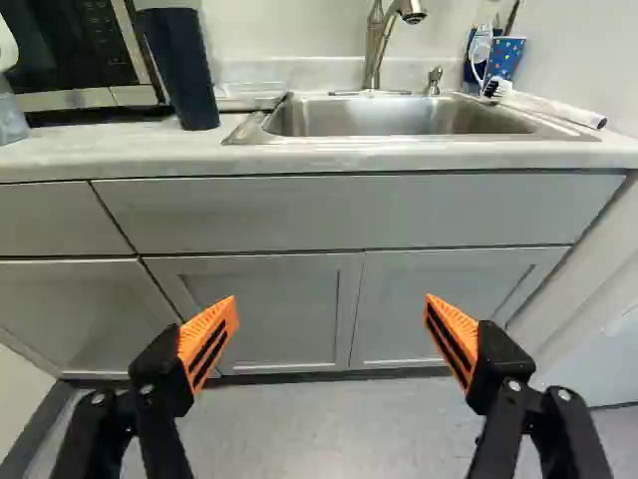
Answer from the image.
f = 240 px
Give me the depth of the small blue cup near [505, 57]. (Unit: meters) Close to 0.637 m.
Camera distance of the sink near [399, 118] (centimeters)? 74.4 cm from the camera.
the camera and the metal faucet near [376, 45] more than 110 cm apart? No.
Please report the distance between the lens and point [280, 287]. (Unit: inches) Approximately 21.5 in.
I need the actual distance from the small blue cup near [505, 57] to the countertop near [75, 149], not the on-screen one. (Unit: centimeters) Straight line: 100.2 cm.
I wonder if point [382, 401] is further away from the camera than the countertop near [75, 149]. Yes.
